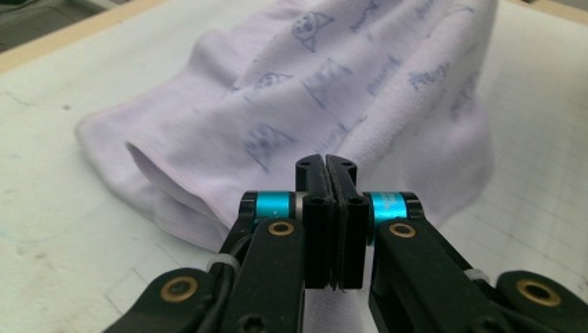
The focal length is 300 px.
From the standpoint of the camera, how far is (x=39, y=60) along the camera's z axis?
0.313 m

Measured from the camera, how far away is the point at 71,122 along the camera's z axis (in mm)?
260

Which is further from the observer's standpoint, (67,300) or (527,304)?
(67,300)

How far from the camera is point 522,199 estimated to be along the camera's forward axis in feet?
0.766

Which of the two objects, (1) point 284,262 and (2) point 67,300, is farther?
(2) point 67,300

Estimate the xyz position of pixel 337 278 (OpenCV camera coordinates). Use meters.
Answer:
(0.012, 0.032, 0.085)

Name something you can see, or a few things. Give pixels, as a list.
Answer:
- towel (361,104)

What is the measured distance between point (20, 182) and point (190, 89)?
152mm

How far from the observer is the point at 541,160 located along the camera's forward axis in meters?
0.259

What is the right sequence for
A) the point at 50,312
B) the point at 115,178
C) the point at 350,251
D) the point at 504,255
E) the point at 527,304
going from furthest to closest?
the point at 115,178 > the point at 504,255 > the point at 50,312 > the point at 350,251 > the point at 527,304

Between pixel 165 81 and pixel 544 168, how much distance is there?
0.355 meters

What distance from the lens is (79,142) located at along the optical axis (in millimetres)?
237

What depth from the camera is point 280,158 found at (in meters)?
0.193

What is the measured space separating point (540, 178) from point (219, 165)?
0.257 m

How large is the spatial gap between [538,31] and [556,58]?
6.4cm

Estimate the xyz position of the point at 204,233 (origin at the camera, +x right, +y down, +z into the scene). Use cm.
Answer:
(-5.8, 4.4, 19.6)

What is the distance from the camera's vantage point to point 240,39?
34.8 centimetres

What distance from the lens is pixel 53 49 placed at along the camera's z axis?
1.075ft
